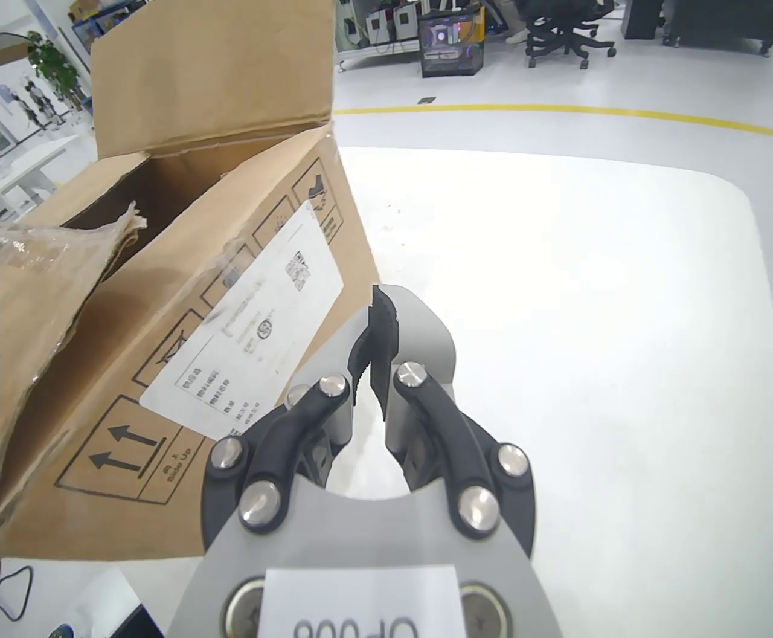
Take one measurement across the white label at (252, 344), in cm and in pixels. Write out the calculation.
Physical size ≈ 12.7 cm
Edge pixels: (184, 426), (330, 253)
Apparent size = √((330 − 184)² + (426 − 253)²) = 226 px
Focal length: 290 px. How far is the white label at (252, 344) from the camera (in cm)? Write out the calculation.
Distance = focal length × physical size ÷ apparent size = 290 × 12.7 ÷ 226 = 16.3 cm
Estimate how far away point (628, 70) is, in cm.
177.6
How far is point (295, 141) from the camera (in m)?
0.182
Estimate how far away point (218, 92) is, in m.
0.205
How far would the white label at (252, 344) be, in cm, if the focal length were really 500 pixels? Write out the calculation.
Distance = focal length × physical size ÷ apparent size = 500 × 12.7 ÷ 226 = 28.1 cm
